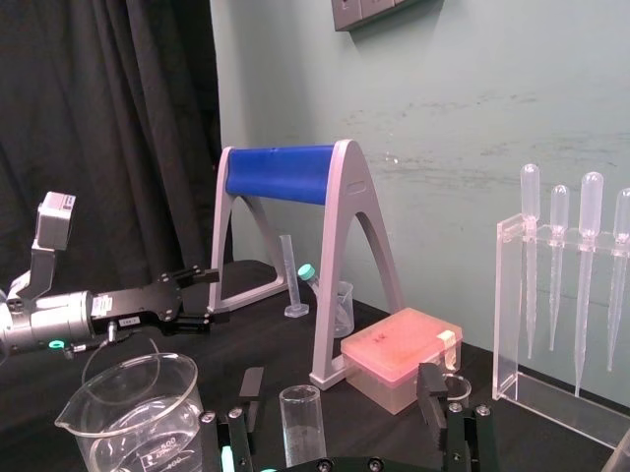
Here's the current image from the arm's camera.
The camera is 11.6 inches above the table.
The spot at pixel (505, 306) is 4.1 inches above the table.
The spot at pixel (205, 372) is 0.0 inches above the table.
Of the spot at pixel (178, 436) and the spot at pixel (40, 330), the spot at pixel (178, 436) is lower.
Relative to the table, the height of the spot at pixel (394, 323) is 2.1 inches.
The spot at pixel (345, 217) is 7.6 inches above the table.
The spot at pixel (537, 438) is 0.0 inches above the table.
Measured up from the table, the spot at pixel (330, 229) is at 7.2 inches.
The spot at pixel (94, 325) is 4.5 inches above the table.
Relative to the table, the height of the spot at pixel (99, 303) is 5.1 inches.
